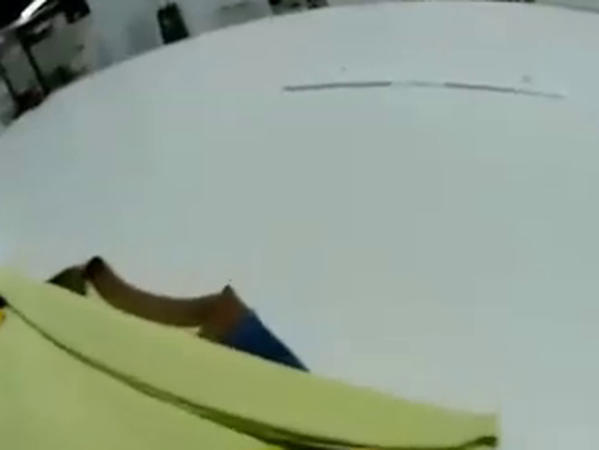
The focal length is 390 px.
[request] Give the depth of point x=564, y=376 relative to the camera. Report lengths in inches. Just the number.
[reply] 4.4
[request] What's the depth of point x=219, y=286 in this frame in inches? Just the number.
[reply] 7.8
[request] Do you think point x=568, y=104 or point x=356, y=321 is closer to the camera?
[reply] point x=356, y=321
